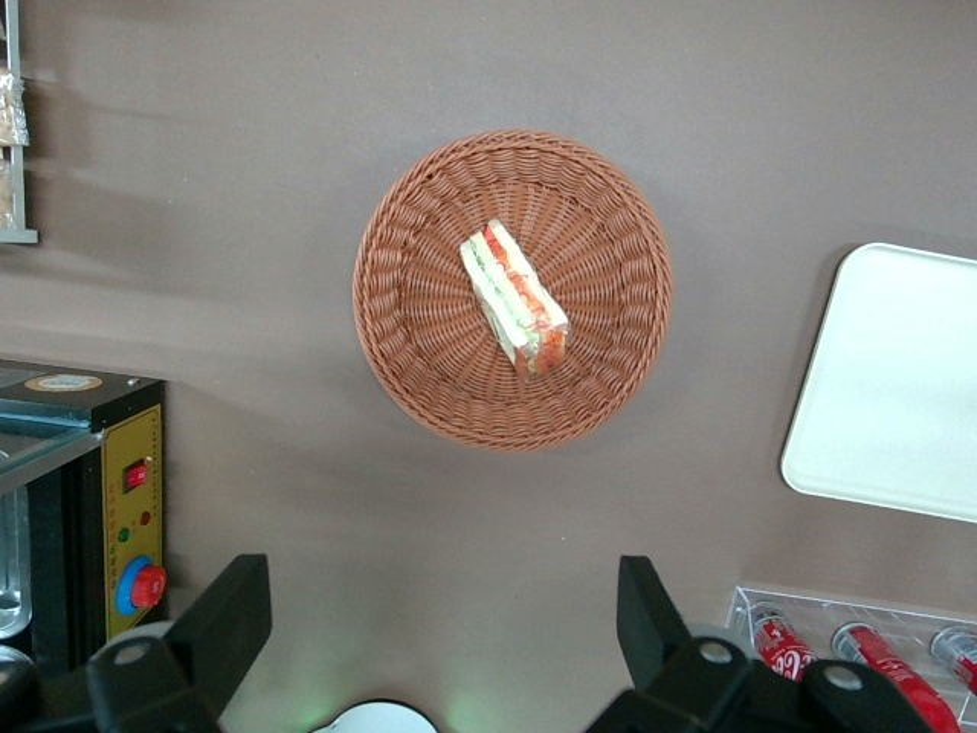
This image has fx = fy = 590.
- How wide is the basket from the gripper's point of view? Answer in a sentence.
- I'd say 11.4 inches.
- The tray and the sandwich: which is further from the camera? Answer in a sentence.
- I think the tray.
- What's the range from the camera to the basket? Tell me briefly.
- Depth: 23.3 inches.
